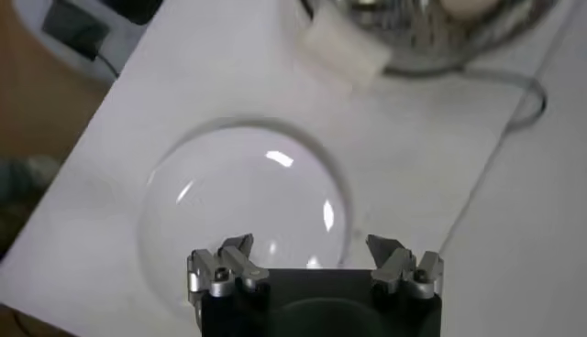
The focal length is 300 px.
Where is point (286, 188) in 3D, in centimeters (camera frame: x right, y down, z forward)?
(-1.6, 2.9, 46.9)

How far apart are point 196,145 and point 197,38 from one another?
16.3 cm

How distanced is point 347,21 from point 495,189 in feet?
1.399

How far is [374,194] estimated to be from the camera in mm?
497

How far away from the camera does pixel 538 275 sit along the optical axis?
0.553 m

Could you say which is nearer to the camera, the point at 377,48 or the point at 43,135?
the point at 377,48

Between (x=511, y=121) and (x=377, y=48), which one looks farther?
(x=511, y=121)

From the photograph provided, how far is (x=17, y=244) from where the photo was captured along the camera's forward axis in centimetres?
42.4

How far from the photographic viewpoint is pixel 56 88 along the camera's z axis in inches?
40.79

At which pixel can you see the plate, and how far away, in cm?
(249, 202), 46.5 cm

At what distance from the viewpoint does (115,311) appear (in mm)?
444

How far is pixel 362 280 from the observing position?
0.154 metres

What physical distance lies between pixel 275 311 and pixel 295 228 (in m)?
0.345

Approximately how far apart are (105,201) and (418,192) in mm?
493

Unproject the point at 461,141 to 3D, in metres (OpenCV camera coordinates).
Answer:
(0.285, -0.049, 0.517)

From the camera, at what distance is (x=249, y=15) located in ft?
1.507

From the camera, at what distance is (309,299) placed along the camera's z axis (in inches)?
5.45
